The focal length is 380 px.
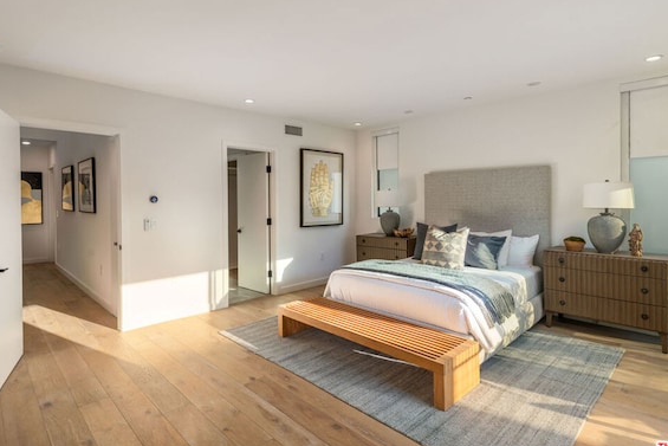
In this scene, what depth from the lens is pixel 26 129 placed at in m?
5.38

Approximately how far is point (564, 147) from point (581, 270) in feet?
4.61

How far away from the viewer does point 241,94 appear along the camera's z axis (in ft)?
13.6

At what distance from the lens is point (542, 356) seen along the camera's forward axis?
317 centimetres

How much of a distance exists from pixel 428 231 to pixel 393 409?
2296 millimetres

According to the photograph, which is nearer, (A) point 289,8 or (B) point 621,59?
(A) point 289,8

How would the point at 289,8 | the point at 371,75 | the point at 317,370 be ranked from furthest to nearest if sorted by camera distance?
the point at 371,75, the point at 317,370, the point at 289,8

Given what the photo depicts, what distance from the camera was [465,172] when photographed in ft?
16.2

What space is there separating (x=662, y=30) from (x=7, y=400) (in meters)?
5.28

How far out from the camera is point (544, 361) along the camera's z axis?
10.1 ft

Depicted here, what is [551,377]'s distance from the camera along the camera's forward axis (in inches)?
110

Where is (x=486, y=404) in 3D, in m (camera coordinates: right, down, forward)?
(1.00, 1.18, 2.45)

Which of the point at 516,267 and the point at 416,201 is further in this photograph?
the point at 416,201

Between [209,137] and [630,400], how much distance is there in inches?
181

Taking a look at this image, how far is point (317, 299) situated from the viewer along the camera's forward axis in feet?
12.5

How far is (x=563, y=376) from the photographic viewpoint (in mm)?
2814

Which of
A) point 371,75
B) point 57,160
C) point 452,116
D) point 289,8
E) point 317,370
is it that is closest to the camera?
point 289,8

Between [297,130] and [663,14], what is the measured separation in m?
4.03

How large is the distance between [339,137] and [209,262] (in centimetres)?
289

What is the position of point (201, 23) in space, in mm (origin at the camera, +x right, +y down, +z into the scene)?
(-894, -1347, 2554)

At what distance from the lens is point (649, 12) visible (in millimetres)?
2486

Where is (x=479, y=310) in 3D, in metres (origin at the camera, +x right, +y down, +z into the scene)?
(1.12, 0.68, 2.90)

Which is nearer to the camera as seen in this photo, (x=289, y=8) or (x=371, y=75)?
(x=289, y=8)
